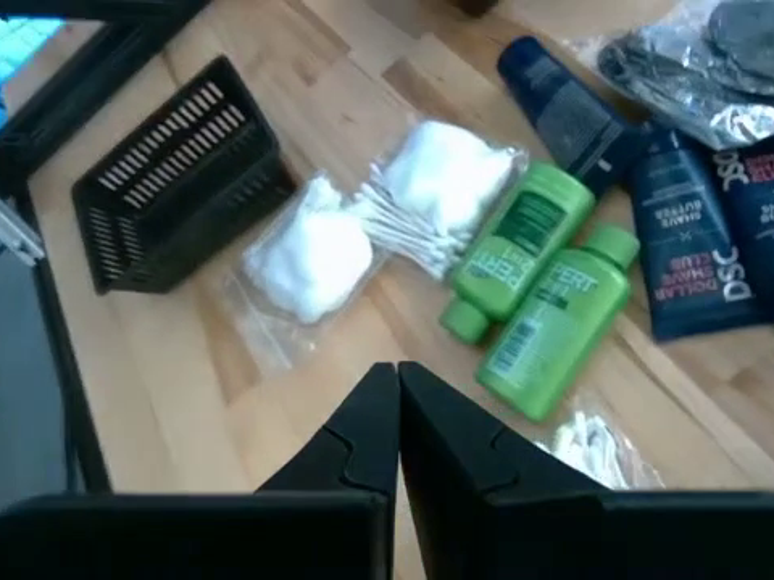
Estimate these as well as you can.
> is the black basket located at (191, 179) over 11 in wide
no
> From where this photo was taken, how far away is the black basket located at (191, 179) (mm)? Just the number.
414
